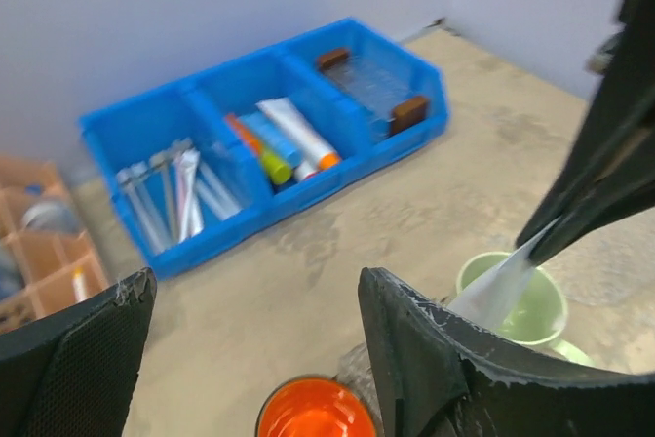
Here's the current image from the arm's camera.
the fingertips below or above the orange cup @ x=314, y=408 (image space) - above
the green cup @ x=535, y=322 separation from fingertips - 32.8 cm
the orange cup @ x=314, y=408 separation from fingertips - 25.6 cm
